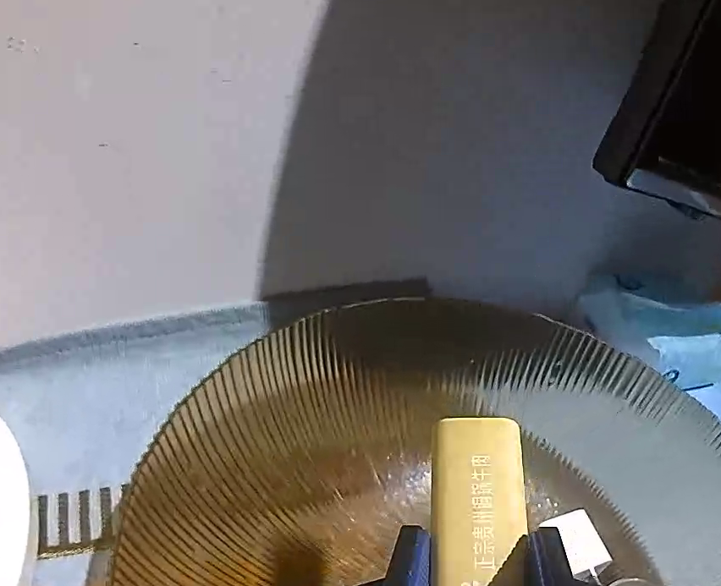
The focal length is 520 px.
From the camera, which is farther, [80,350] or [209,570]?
[80,350]

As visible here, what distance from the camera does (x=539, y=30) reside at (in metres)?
0.24

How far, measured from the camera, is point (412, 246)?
0.985 ft

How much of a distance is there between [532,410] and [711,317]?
195 mm

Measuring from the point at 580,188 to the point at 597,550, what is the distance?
22.5 cm

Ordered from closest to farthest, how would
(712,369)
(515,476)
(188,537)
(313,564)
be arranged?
1. (515,476)
2. (188,537)
3. (313,564)
4. (712,369)

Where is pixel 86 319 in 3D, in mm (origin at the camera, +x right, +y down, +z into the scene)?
(-145, 6, 248)

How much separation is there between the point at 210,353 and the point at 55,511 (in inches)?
4.60

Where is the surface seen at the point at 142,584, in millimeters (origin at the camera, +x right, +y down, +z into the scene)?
(-64, 74, 118)

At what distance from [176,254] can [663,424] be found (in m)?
0.26

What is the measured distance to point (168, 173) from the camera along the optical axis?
22.5 cm

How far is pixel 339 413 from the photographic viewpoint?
219 millimetres

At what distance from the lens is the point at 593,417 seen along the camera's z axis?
0.808 ft

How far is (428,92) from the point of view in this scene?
9.61 inches

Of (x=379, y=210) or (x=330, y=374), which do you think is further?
(x=379, y=210)

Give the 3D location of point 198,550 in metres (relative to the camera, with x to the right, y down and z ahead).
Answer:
(-0.057, 0.080, 0.150)

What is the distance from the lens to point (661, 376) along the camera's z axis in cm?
22.5

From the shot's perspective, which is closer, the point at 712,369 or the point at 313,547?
the point at 313,547

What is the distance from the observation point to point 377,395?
0.751ft

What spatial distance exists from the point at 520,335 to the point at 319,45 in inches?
6.53

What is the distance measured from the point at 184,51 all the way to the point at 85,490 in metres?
0.19

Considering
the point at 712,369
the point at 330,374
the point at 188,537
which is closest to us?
the point at 188,537

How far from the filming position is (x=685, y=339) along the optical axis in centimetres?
32.6
